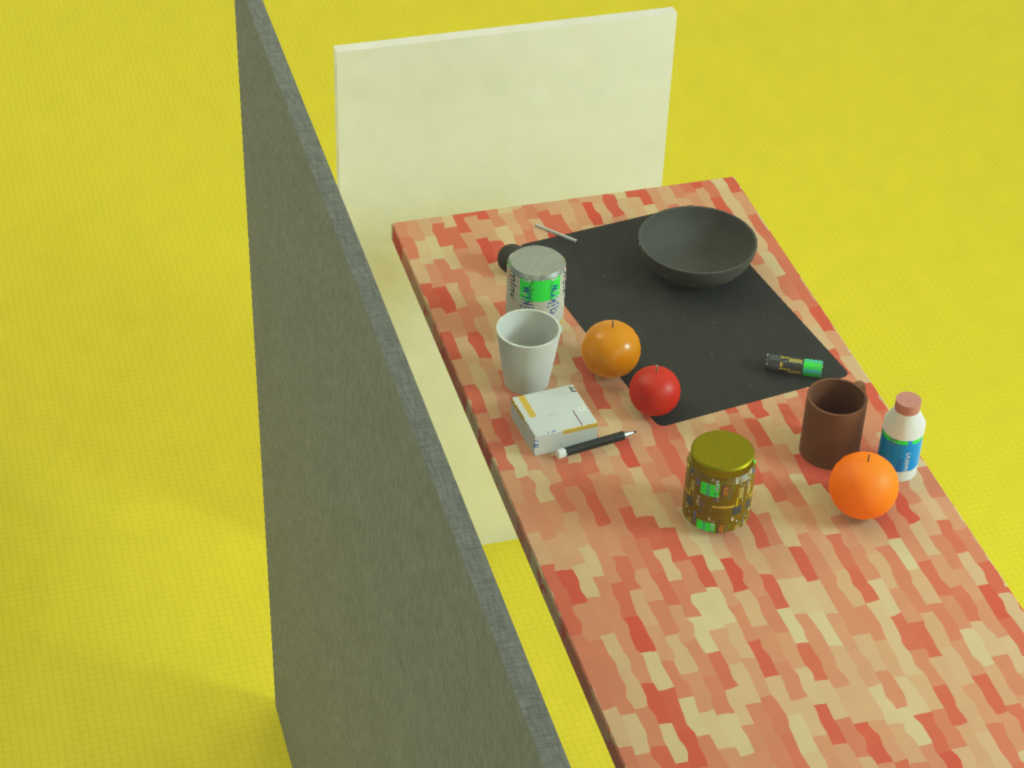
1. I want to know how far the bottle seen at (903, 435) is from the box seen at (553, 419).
0.41 metres.
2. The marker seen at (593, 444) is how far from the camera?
2.52 metres.
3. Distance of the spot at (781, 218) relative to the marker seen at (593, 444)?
2.17 metres.
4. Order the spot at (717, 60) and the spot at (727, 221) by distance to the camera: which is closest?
The spot at (727, 221).
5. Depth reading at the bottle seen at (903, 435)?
2.45 metres.
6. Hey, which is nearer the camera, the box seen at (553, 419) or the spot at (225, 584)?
The box seen at (553, 419).
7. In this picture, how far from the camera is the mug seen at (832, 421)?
2.46 metres.
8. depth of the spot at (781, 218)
4.58 metres.
